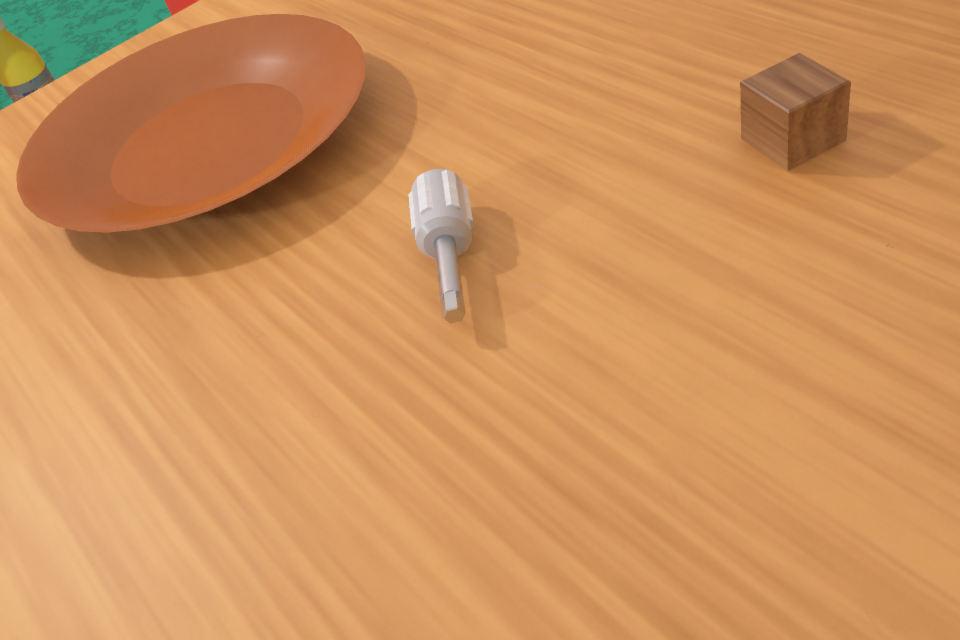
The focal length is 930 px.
Q: Estimate the distance from the camera to the plate at (191, 123). Reply in plain English.
A: From the look of it, the plate at (191, 123) is 21.0 inches from the camera.
Q: Which of these two is further from the camera: the block at (794, 110), the spot at pixel (502, 549)? Reply in plain English.
A: Between the spot at pixel (502, 549) and the block at (794, 110), the one that lies farther from the camera is the block at (794, 110).
Q: Which of these is closer to the viewer: the spot at pixel (236, 138) or the spot at pixel (813, 63)? Reply in plain English.
A: In the depth comparison of the spot at pixel (236, 138) and the spot at pixel (813, 63), the closer one is the spot at pixel (813, 63).
Q: What is the distance between the camera and the spot at pixel (813, 102)? Reply in plain English.
A: In camera coordinates, the spot at pixel (813, 102) has a depth of 15.0 inches.
